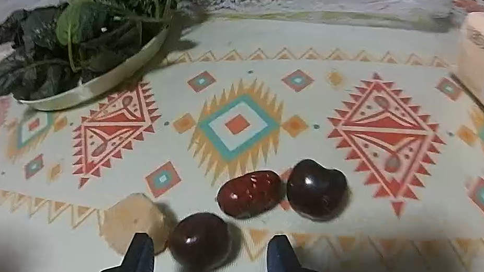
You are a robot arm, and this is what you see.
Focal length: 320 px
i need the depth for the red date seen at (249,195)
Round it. The depth is 14 centimetres.
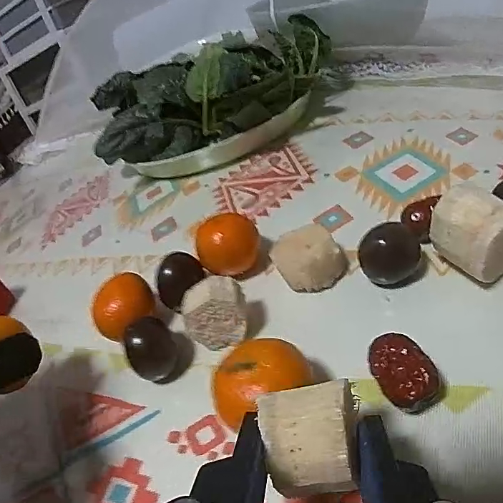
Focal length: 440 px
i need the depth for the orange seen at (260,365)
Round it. The depth is 14 centimetres.
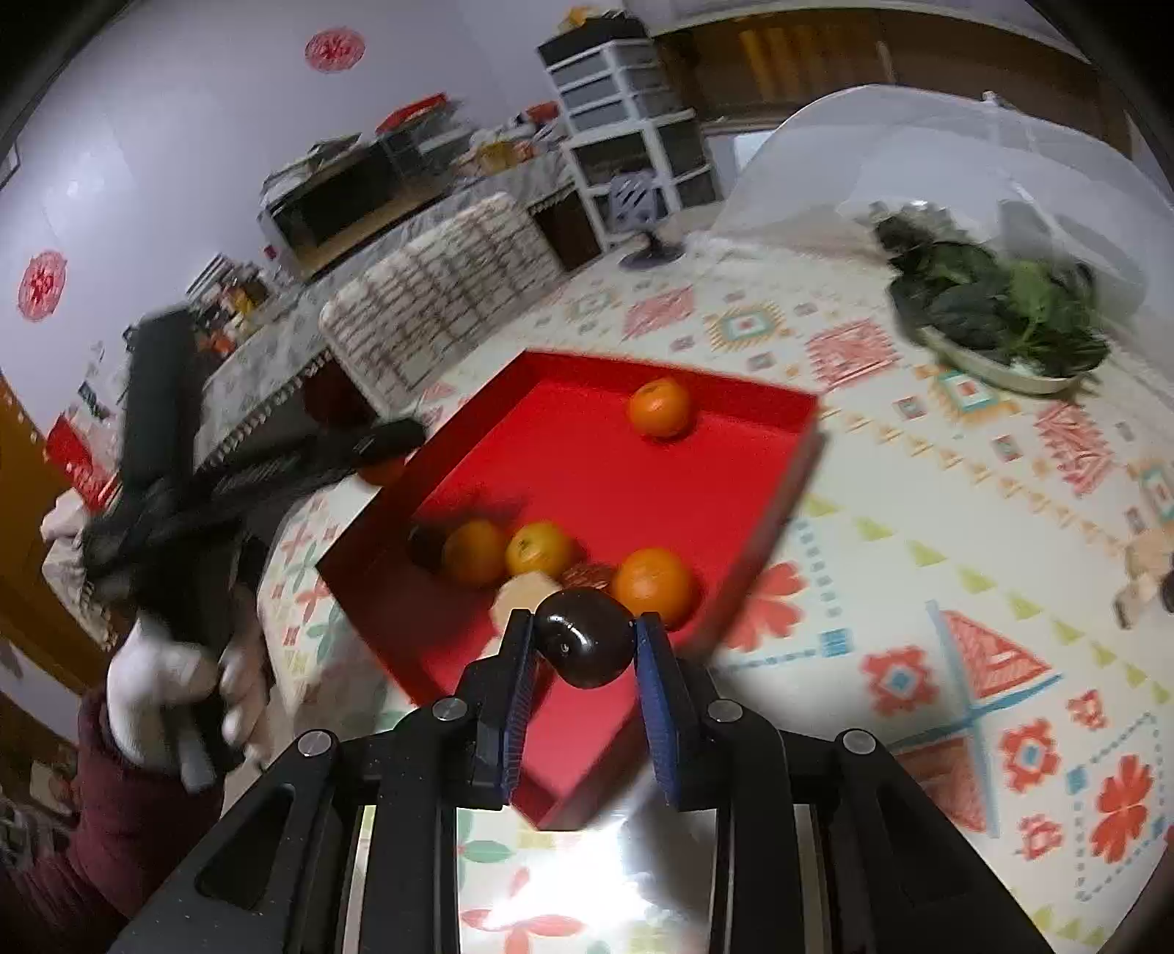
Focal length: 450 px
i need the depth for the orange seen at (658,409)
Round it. The depth is 25 centimetres.
